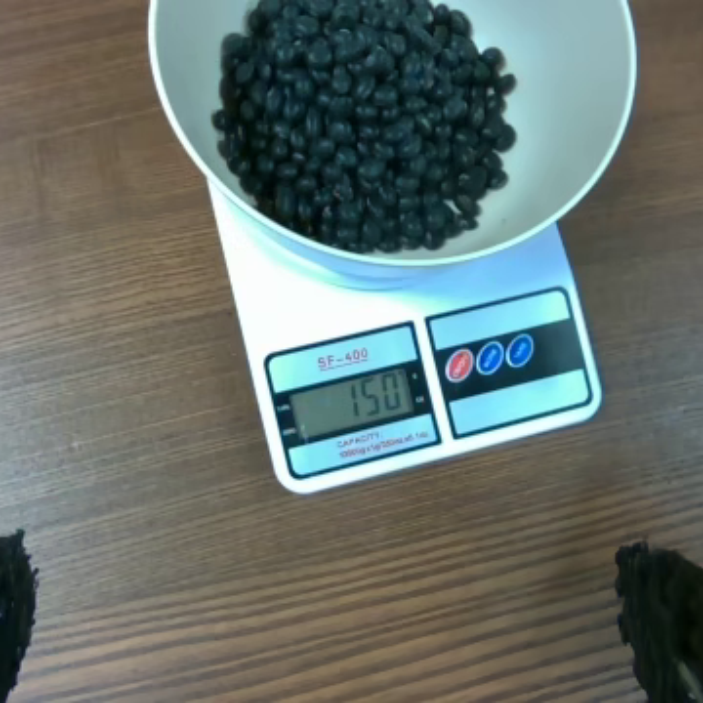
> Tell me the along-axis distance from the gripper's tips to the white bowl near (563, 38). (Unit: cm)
21.3 centimetres
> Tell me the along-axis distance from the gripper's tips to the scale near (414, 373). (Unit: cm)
17.6 centimetres
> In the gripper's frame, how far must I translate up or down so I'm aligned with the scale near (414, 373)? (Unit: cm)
5.9 centimetres down
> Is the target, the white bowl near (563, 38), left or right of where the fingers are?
Right
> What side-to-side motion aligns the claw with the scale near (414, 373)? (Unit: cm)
3.2 centimetres right
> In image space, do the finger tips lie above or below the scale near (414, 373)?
Below
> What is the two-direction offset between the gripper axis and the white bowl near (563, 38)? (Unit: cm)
8.9 centimetres right / 7.5 centimetres up
